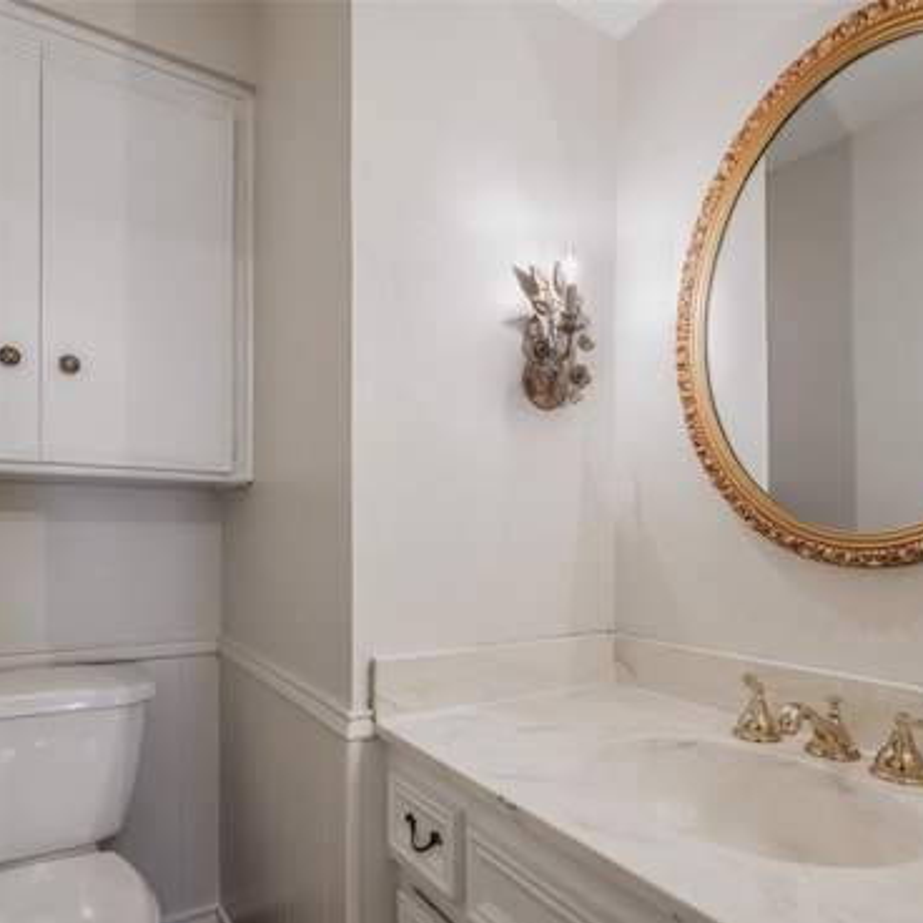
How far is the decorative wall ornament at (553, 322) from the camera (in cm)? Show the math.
Opposite edges: (551, 264), (562, 408)
Real span ≈ 29.4 cm
Apparent span = √((562 - 551)² + (408 - 264)²) = 144 px
Focal length ≈ 650 px
Depth = focal length × real span / apparent span = 650 × 29.4 / 144 = 132.7 cm
